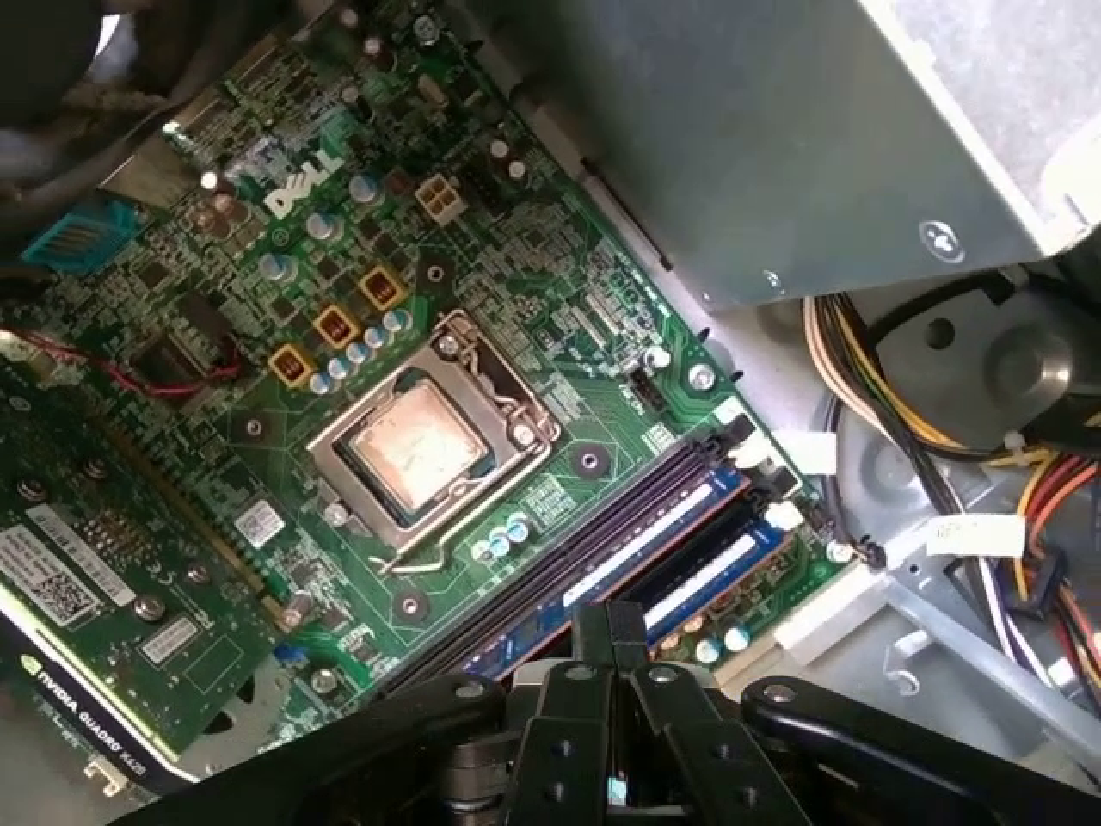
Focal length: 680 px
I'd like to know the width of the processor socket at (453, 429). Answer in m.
0.067 metres, roughly.
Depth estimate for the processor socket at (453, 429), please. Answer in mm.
207 millimetres or so.
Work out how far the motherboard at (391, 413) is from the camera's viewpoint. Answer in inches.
The depth is 8.2 inches.
